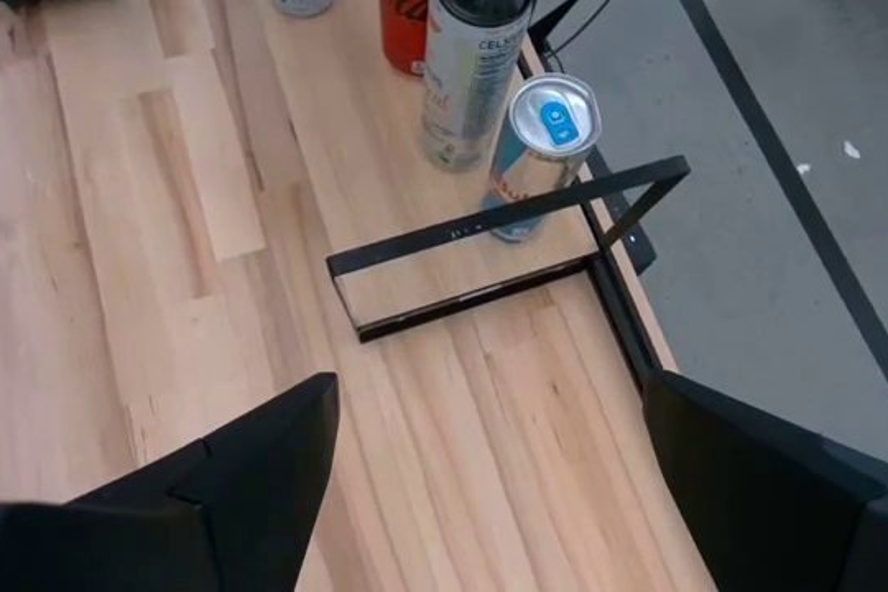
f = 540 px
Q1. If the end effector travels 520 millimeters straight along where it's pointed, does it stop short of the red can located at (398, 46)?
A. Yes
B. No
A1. B

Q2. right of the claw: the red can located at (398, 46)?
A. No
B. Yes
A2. A

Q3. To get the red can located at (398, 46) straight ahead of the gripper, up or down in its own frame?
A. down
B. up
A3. B

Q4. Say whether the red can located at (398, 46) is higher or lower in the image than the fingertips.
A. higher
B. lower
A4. A

